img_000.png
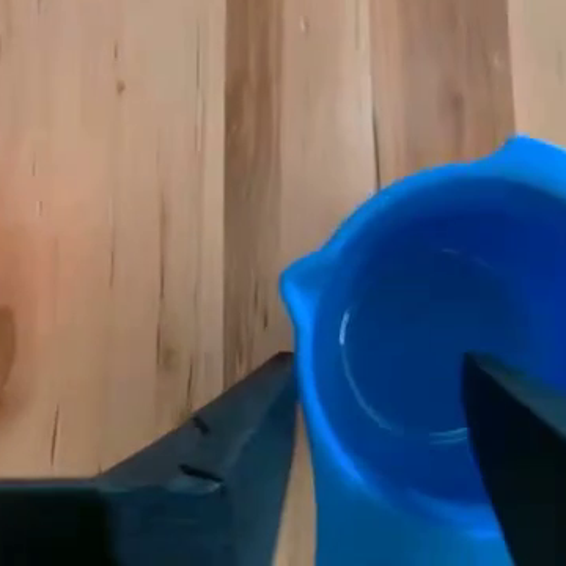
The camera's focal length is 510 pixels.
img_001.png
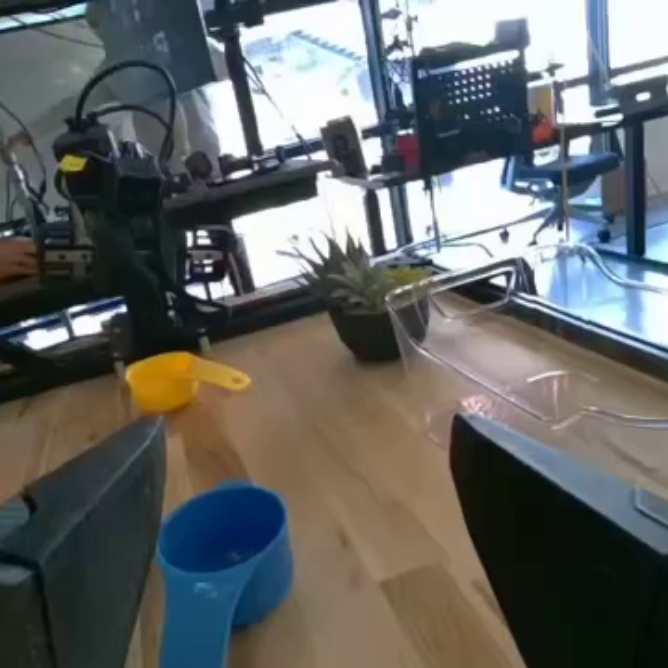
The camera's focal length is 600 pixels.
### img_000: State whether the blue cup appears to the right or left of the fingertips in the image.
right

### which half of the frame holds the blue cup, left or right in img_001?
left

